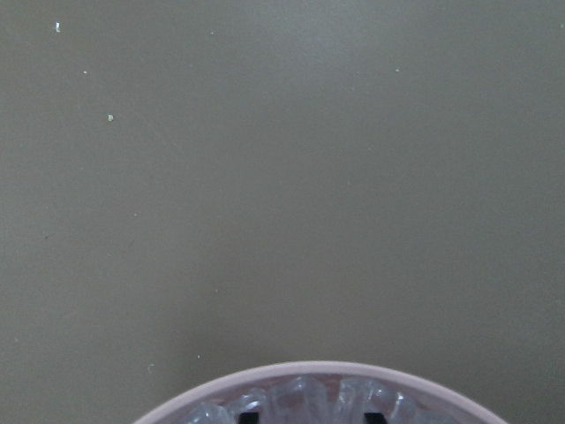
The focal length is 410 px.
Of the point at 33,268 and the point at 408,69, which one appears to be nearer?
the point at 33,268

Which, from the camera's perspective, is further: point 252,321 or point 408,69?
point 408,69

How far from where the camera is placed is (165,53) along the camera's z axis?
25.5cm

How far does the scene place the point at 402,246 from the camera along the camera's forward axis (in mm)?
235

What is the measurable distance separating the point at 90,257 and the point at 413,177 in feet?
0.628

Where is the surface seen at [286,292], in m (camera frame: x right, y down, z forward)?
(0.002, 0.044, 0.229)

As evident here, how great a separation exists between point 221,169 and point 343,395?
0.453 ft

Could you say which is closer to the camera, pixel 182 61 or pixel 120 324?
pixel 120 324

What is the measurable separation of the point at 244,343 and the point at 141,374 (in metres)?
0.057

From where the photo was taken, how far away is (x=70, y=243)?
0.233m

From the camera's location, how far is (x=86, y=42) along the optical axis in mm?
255

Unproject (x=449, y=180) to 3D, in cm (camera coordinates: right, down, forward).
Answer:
(9.8, -2.0, 24.2)

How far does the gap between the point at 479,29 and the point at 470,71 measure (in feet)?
0.100

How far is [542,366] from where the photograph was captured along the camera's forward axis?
0.224 m

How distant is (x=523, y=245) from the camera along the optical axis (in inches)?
9.29

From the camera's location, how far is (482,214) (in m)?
0.239

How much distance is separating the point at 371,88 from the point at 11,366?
25.8 cm

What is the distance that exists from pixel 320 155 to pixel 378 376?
0.125 m

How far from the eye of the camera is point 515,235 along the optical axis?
9.33 inches

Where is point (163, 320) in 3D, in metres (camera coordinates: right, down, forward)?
(-0.065, 0.058, 0.226)

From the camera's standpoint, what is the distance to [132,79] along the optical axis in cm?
25.1
